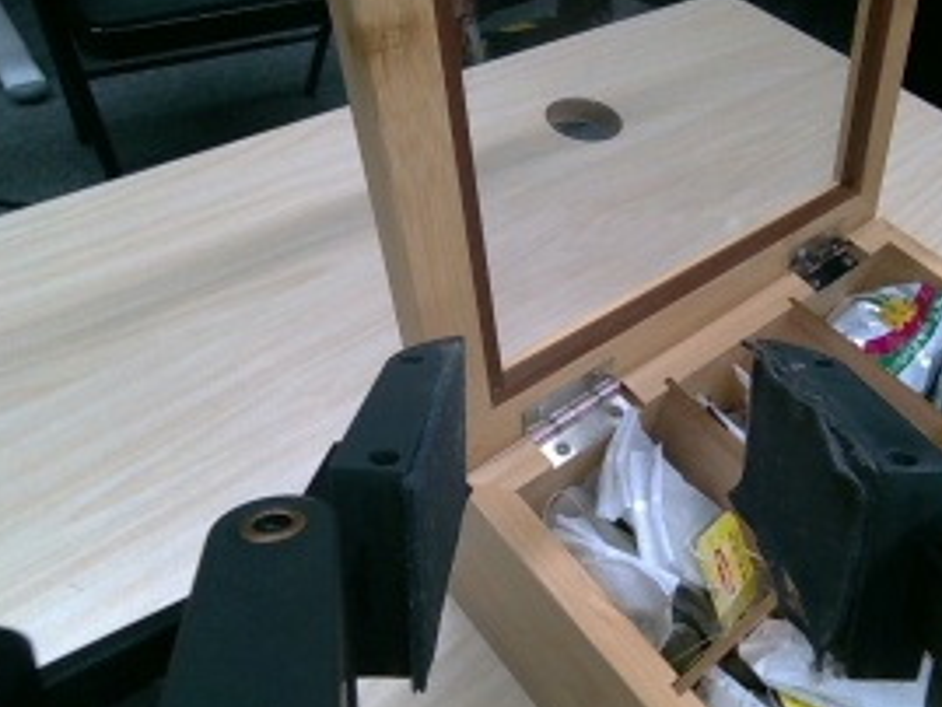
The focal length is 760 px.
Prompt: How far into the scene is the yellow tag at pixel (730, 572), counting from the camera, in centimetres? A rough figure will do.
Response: That's 23 centimetres.

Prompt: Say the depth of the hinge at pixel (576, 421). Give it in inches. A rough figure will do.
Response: The hinge at pixel (576, 421) sits about 9 inches away.

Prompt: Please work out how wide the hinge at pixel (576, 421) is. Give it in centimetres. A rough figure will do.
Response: About 2 centimetres.

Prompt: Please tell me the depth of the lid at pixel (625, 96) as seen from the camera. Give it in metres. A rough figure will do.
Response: 0.22 metres, roughly.

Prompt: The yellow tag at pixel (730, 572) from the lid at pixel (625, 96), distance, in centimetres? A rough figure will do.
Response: It comes to 14 centimetres.

